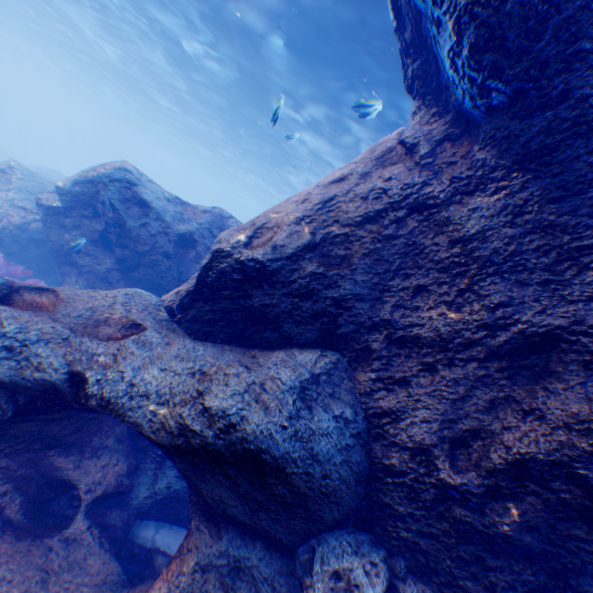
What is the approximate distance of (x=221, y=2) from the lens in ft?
37.8

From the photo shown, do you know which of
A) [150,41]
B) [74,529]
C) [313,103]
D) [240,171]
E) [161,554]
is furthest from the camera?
[240,171]

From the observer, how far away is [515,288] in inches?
121

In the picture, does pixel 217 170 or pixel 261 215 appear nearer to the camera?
pixel 261 215

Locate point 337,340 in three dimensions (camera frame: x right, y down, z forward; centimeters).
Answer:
(54, 58, 388)

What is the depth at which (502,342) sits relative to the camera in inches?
119

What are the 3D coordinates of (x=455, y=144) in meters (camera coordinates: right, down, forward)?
(1.99, -1.90, 3.71)

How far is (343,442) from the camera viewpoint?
3238mm

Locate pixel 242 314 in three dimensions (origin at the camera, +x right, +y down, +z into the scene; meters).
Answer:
(-0.75, 0.25, 4.11)

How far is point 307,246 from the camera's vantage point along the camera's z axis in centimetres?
383

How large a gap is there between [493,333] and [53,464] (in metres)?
5.89

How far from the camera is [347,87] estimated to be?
12289 mm

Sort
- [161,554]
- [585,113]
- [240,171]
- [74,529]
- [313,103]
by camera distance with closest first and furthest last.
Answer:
[585,113]
[74,529]
[161,554]
[313,103]
[240,171]

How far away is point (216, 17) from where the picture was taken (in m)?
12.5

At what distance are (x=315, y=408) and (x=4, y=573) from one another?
3924 mm

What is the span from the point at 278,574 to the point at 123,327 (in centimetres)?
362

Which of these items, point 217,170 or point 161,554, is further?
point 217,170

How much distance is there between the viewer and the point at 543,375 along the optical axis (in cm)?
284

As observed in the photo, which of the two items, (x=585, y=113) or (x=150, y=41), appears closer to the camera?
(x=585, y=113)

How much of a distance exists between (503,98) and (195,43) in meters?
18.0

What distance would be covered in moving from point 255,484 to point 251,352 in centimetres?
152

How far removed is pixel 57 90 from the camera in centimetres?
5575

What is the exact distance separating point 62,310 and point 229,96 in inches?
783
